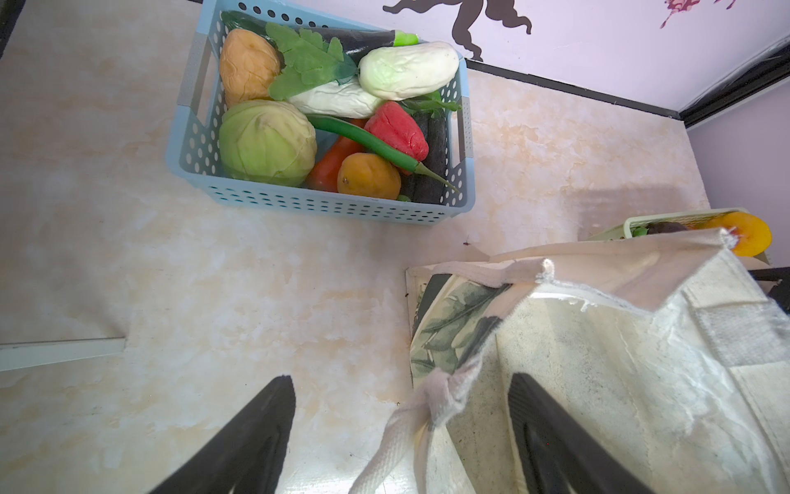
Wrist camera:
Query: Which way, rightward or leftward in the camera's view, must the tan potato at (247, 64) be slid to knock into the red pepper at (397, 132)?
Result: Rightward
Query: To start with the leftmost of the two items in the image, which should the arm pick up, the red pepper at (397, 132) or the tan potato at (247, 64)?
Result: The tan potato
